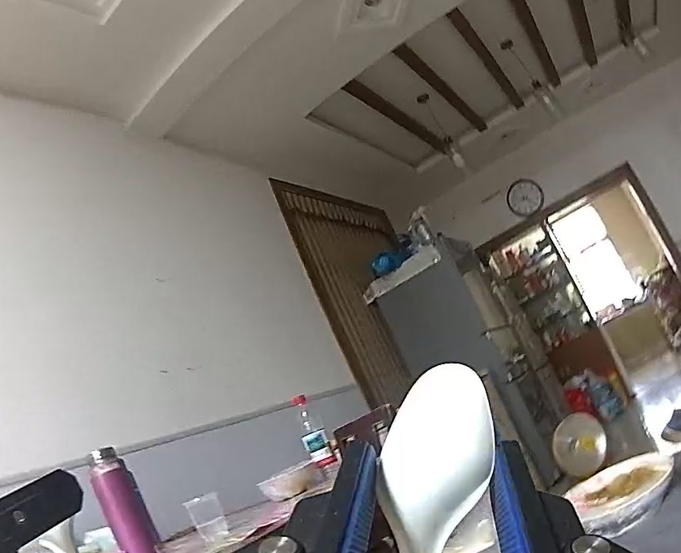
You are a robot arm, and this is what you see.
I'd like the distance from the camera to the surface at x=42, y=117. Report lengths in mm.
1946 mm
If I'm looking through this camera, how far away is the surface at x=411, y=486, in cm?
11.4 cm
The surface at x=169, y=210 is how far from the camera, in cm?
239.0 cm
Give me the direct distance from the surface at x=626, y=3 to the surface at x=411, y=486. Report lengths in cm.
409.9 cm
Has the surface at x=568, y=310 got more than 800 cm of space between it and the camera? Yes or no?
no
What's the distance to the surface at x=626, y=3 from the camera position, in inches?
114.8 in
